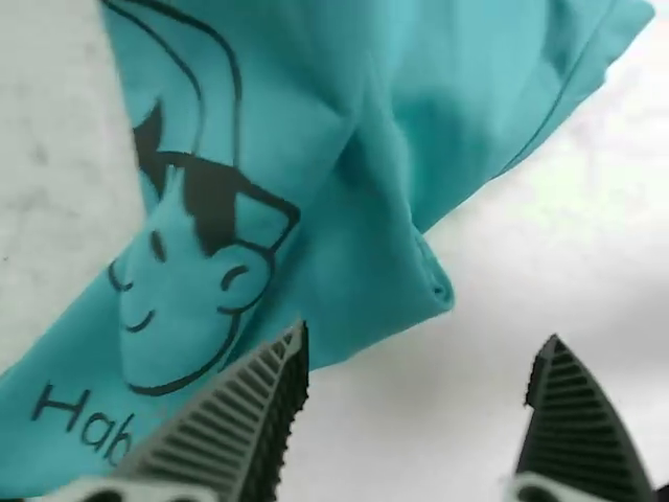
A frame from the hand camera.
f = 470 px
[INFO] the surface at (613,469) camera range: 0.081 m
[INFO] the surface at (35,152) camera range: 0.179 m
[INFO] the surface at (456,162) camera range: 0.160 m
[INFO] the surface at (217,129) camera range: 0.154 m
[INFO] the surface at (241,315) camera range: 0.173 m
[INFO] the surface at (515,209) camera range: 0.177 m
